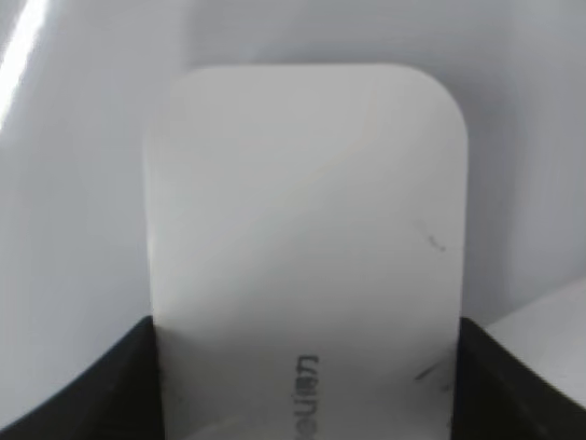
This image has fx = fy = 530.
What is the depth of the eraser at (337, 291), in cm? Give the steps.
Physical span ≈ 6.1 cm
Edge pixels: (151, 291), (461, 291)
Apparent span = 461 - 151 = 310 px
Distance = focal length × physical span / apparent span = 530 × 6.1 / 310 = 10.4 cm
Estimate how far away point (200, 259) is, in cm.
10.2
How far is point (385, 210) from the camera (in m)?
0.10
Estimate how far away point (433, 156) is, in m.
0.10
